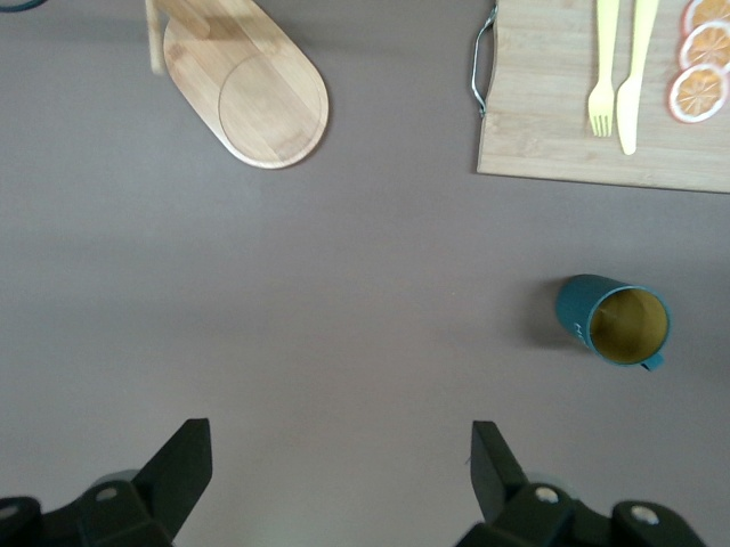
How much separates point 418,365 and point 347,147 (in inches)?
10.99

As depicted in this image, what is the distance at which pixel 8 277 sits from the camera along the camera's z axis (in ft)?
1.870

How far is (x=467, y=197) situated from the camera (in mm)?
519

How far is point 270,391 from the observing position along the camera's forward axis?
0.573m

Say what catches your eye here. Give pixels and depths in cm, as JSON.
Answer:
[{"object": "bamboo cutting board", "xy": [548, 125], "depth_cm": 48.6}]

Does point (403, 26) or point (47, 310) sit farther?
point (47, 310)

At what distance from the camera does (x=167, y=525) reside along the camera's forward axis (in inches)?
4.88

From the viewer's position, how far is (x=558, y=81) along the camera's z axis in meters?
0.478

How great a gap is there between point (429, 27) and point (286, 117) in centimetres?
18.9

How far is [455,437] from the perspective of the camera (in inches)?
22.35

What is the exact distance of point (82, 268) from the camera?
56.2 cm

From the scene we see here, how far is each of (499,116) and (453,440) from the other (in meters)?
0.398

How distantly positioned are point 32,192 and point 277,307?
1.116ft

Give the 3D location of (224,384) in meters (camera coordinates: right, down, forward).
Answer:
(-0.189, 0.139, 0.575)

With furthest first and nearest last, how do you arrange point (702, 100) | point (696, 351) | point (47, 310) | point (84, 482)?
1. point (84, 482)
2. point (47, 310)
3. point (696, 351)
4. point (702, 100)

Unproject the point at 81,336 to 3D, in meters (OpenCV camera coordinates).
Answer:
(-0.378, 0.077, 0.577)

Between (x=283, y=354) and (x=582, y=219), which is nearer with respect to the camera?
(x=582, y=219)

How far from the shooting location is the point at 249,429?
584mm
